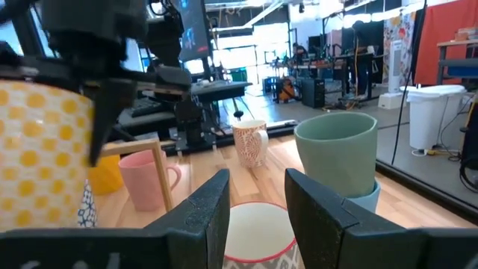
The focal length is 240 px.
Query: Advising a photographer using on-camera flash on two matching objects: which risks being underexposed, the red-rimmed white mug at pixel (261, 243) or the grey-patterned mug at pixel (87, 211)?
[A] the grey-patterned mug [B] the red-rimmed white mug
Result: [A]
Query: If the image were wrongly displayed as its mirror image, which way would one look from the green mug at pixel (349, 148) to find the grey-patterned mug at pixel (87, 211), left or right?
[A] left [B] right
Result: [B]
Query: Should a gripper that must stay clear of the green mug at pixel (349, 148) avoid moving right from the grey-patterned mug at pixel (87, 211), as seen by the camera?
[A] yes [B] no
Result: [A]
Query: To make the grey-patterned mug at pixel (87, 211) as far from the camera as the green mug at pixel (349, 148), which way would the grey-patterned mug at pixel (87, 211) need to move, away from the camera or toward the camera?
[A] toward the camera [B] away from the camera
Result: [A]
